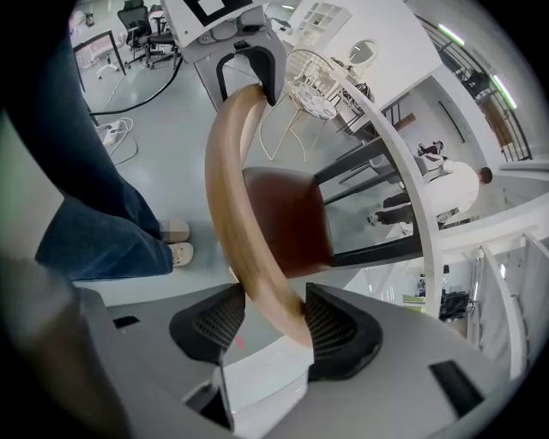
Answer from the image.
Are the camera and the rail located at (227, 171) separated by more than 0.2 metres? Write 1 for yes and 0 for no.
0
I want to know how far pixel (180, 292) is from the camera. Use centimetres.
around 54.1 centimetres
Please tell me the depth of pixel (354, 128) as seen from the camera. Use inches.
around 70.7 inches
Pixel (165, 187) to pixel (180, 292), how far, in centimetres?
around 60.3 centimetres
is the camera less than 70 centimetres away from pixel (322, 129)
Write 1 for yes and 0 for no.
0
